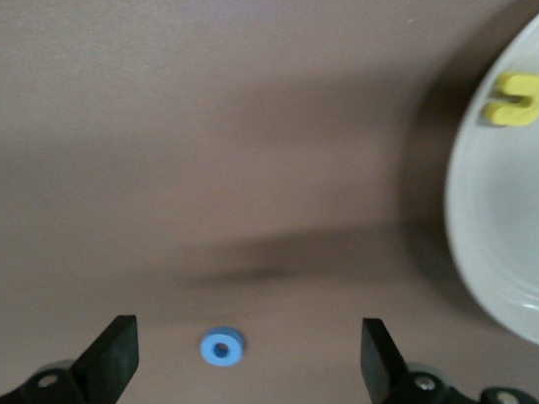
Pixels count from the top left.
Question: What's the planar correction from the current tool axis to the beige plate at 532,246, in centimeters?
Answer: 14.8 centimeters right; 2.3 centimeters up

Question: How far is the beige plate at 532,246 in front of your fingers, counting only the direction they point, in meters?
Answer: 0.041 meters

